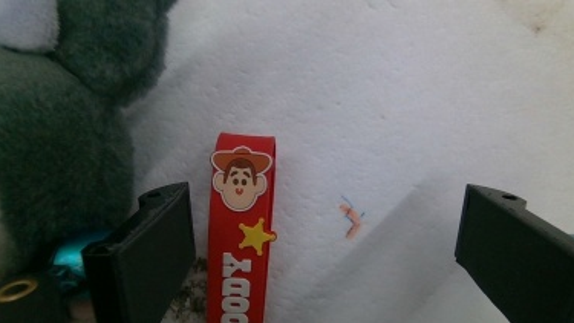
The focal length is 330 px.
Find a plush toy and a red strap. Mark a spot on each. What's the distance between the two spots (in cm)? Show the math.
Plush toy: at (52, 86), depth ~ 6.5 cm
Red strap: at (241, 236), depth ~ 9.2 cm
Difference in the image plane ~ 4.7 cm
Depth difference = 9.2 - 6.5 = 2.7 cm
Straight-line distance = sqrt(difference in the image plane**2 + depth difference**2) = sqrt(4.7**2 + 2.7**2) = 5.4 cm
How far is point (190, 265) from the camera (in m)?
0.095
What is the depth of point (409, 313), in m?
0.103
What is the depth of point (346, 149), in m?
0.107
